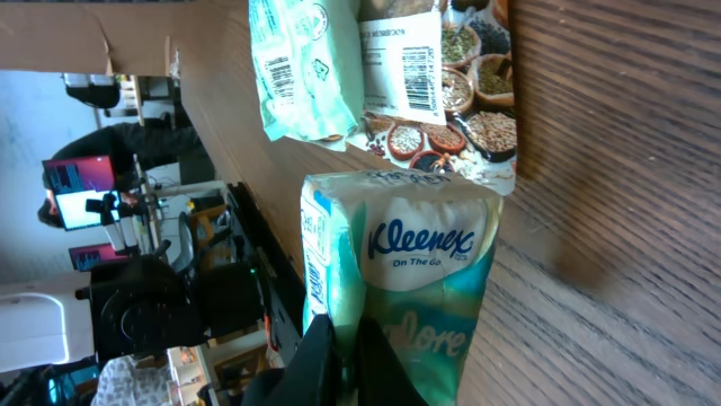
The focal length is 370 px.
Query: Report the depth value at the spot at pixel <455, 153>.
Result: 14.6 cm
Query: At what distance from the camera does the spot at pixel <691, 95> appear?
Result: 9.7 cm
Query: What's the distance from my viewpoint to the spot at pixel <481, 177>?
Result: 14.0 cm
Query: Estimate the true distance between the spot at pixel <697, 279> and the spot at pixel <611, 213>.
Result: 2.7 cm
